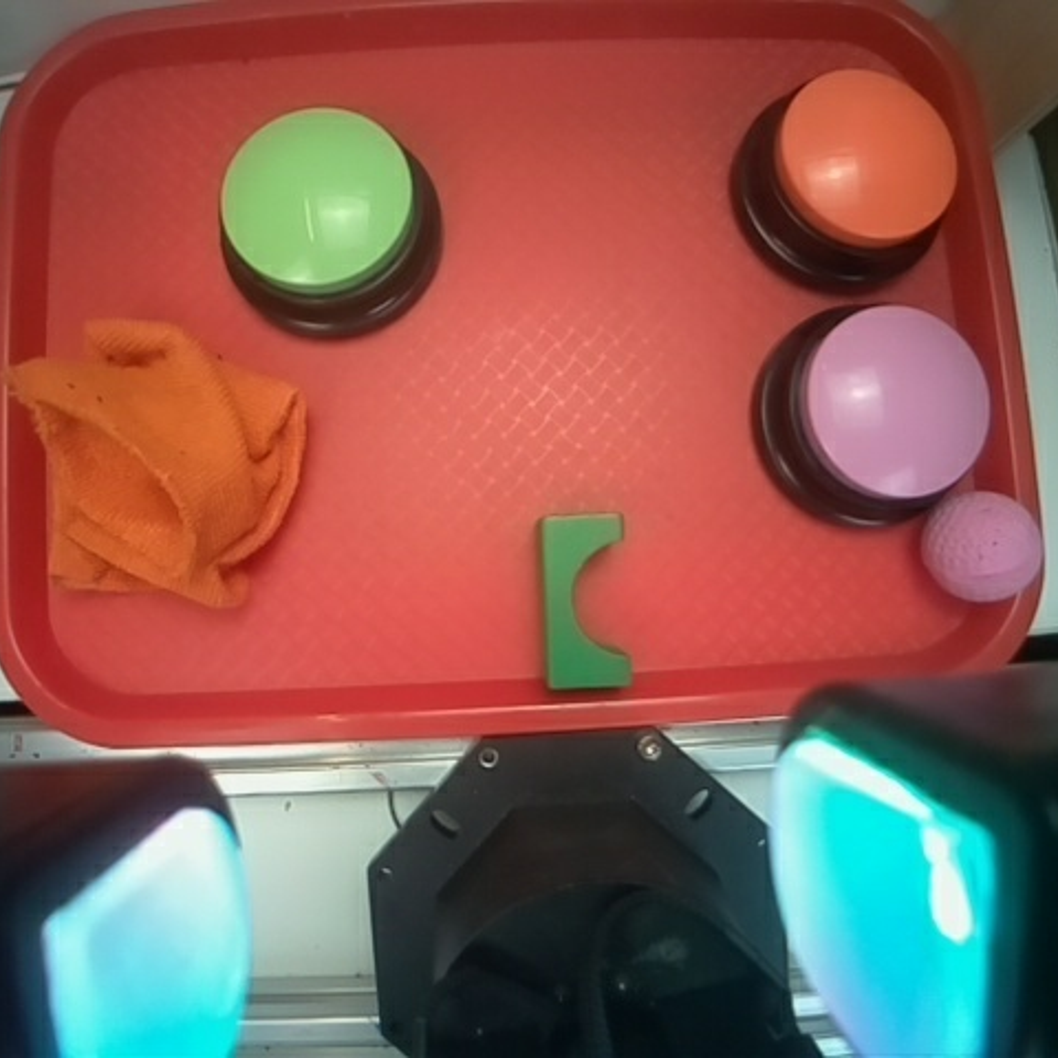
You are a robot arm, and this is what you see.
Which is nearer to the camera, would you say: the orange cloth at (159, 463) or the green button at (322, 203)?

Should be the orange cloth.

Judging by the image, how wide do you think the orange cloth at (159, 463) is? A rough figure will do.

It's about 0.09 m across.

